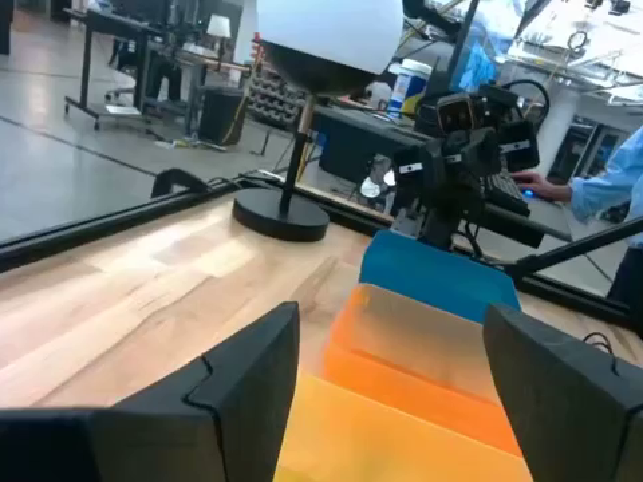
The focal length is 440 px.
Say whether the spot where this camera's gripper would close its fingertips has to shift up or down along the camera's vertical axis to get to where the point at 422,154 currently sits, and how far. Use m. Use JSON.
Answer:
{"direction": "up", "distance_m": 0.120}

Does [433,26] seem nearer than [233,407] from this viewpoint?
No

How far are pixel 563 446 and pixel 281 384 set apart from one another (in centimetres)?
5.3

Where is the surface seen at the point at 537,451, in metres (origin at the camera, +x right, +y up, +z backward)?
(0.041, -0.040, -0.079)

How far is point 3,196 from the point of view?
223.3cm

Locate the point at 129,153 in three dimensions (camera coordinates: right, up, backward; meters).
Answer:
(-1.353, 0.620, -3.174)

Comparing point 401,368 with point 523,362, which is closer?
point 523,362

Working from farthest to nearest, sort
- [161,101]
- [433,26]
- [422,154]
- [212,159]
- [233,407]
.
[161,101] → [212,159] → [433,26] → [422,154] → [233,407]

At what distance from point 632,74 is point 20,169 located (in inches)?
189.52

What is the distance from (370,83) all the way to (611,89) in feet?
13.909

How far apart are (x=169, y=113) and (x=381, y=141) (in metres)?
3.675

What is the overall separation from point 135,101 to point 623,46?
4.419 m

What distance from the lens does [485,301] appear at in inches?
17.82

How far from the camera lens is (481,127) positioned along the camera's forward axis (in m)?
0.501

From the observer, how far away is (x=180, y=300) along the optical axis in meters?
0.432

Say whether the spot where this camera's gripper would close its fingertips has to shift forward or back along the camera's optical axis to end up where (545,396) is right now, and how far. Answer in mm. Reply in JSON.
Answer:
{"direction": "back", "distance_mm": 33}

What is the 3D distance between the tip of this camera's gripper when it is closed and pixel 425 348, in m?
0.289

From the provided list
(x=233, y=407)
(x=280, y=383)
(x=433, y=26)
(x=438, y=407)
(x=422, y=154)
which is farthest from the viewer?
(x=433, y=26)

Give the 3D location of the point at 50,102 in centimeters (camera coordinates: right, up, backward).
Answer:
(-222.1, 113.8, -372.5)

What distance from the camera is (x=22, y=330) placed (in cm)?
34.4

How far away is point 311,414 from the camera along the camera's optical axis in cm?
27.8

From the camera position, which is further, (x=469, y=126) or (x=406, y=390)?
(x=469, y=126)

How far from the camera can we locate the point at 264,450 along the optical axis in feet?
0.260

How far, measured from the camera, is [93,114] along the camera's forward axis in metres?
3.622

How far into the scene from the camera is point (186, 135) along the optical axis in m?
3.846

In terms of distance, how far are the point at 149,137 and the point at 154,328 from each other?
3556 millimetres

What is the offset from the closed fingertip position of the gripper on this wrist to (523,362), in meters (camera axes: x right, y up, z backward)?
(0.022, -0.004, 0.025)
